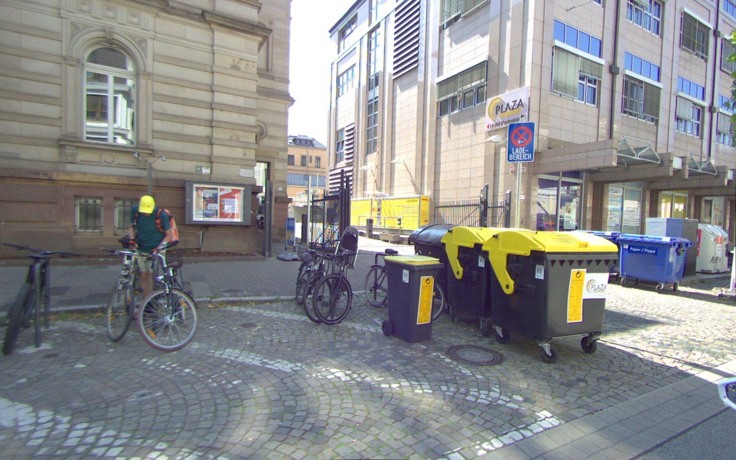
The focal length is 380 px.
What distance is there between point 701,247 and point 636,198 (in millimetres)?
10036

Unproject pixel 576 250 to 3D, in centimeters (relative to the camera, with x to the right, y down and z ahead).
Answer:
(239, 19, 439)

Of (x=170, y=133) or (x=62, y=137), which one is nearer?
(x=62, y=137)

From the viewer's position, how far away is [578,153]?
14261 mm

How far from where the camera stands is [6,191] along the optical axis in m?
8.81

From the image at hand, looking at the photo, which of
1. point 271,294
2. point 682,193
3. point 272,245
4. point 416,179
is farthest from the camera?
point 682,193

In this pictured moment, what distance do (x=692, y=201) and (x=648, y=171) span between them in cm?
1239

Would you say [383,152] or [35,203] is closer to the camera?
[35,203]

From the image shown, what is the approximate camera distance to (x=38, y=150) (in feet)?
30.1

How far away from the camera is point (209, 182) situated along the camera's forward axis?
10.8 m

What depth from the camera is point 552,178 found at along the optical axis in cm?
1806

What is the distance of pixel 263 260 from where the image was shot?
32.5 feet

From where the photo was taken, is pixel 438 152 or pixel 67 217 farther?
pixel 438 152

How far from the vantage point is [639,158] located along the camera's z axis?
16.1 metres

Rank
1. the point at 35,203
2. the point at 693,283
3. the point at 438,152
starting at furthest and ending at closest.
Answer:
the point at 438,152 > the point at 693,283 > the point at 35,203

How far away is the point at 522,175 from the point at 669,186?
1110 cm

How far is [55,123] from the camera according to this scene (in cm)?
928

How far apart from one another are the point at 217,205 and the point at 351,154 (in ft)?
62.9

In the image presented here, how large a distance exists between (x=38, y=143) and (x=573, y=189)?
20.3 m

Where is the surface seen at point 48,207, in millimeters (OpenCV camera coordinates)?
(-7863, -593, 9219)

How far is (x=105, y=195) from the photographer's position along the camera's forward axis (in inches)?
386

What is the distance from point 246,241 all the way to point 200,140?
10.1ft

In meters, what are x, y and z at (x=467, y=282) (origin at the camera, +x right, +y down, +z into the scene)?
(1.41, 0.69, 5.51)
